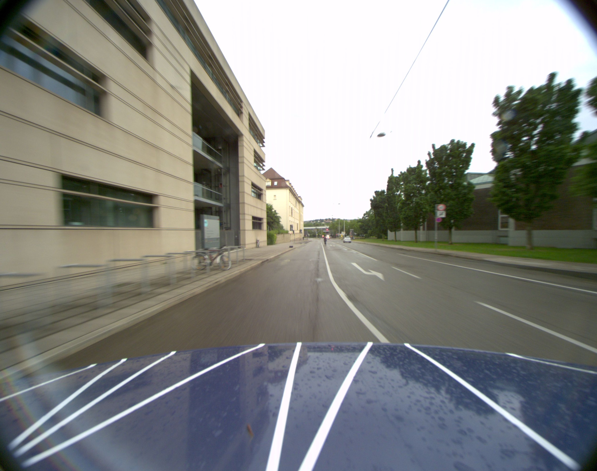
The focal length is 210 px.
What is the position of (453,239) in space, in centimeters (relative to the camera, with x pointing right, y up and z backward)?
(2446, -32, -3342)

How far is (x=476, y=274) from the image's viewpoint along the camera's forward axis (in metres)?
9.19

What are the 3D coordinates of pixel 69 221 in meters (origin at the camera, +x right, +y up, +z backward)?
(-10.05, 0.74, -9.17)

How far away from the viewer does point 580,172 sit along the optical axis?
41.1ft

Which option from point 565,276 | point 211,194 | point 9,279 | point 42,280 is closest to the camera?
point 9,279

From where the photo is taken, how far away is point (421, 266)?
1153 centimetres

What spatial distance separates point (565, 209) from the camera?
2049cm

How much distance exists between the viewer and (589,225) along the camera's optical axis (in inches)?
764

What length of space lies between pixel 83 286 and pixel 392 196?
5040 centimetres

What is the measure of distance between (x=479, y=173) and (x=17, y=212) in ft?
159

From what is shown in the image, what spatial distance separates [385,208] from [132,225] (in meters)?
49.5

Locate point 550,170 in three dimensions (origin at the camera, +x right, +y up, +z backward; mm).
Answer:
(18694, 4996, -15645)

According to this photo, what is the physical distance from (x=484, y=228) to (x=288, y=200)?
1884 inches

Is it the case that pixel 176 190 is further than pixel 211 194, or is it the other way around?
pixel 211 194

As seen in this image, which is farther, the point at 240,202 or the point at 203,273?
the point at 240,202

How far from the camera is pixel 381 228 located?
2265 inches

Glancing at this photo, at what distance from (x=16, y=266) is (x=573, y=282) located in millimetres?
17800

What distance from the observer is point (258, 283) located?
7.65m

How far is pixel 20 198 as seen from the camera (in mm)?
5827

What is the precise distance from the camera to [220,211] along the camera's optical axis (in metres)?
25.2

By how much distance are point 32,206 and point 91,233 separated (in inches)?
80.3

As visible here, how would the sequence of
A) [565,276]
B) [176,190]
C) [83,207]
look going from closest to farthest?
[83,207], [565,276], [176,190]

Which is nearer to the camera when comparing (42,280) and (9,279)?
(9,279)
